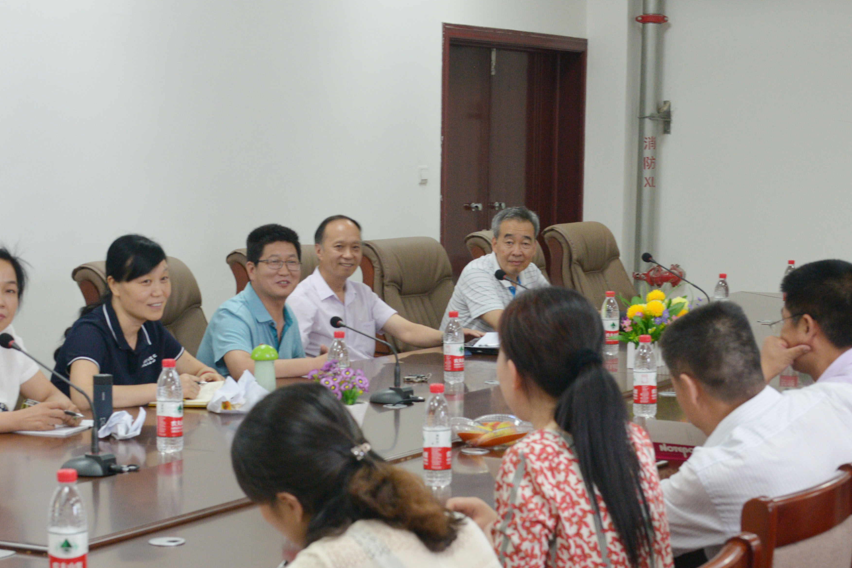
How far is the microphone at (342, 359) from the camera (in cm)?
614.1
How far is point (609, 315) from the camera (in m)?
7.640
